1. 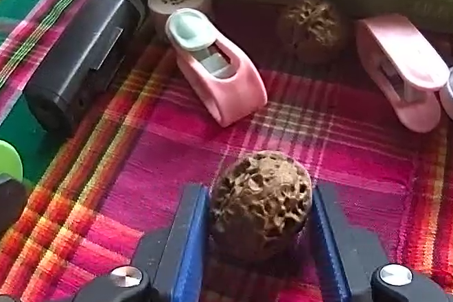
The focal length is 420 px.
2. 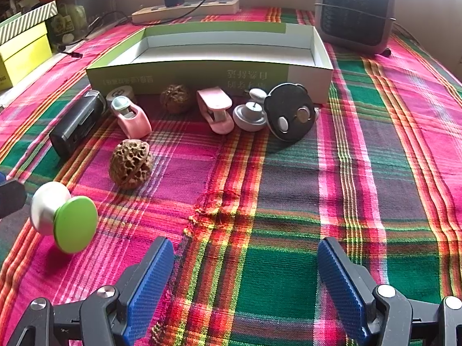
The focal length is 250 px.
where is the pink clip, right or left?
left
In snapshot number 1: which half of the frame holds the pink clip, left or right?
right
